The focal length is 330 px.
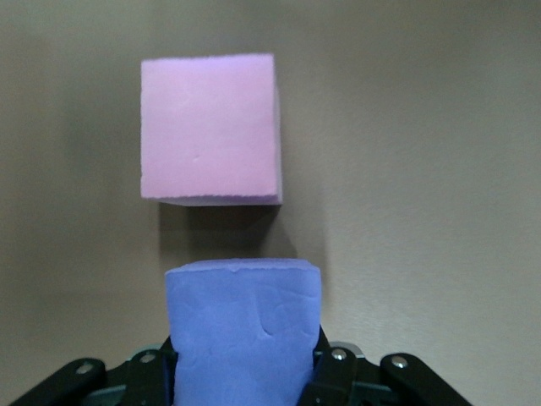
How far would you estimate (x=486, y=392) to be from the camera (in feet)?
0.581

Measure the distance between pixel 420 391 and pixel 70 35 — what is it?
26.3 cm

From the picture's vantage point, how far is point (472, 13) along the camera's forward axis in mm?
194

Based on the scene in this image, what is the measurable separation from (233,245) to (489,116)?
0.167 meters

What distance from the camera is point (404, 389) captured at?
0.097 metres

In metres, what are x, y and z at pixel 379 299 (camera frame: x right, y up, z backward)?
(0.061, -0.054, -0.185)

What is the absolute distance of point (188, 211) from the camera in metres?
0.194

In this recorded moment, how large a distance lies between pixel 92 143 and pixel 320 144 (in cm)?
14.0

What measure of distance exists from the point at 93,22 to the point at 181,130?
13.6 centimetres

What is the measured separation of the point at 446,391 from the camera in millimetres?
94

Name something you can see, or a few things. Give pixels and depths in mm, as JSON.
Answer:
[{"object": "purple block", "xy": [243, 329], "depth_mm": 112}]

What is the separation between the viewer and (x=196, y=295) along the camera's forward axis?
0.369 ft

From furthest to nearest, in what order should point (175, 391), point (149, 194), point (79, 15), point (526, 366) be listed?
point (79, 15) > point (526, 366) > point (149, 194) > point (175, 391)

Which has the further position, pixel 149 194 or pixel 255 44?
pixel 255 44

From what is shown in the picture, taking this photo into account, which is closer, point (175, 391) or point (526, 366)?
point (175, 391)

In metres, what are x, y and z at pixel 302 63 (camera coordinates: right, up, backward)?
(0.018, 0.086, -0.198)

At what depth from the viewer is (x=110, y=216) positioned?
0.196 meters

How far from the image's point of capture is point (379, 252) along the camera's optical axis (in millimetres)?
187
